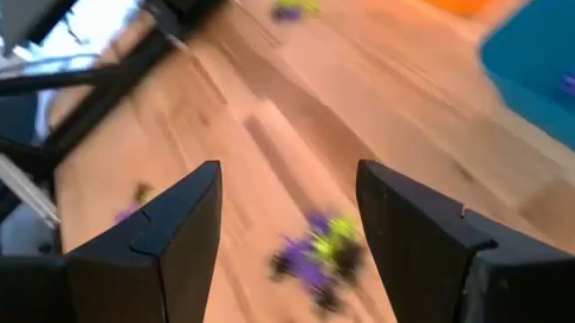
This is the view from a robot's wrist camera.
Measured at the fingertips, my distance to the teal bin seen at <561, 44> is 12 inches.
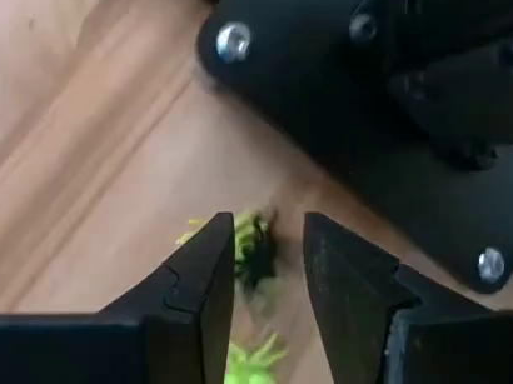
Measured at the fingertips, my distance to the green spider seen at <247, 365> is 2 inches.
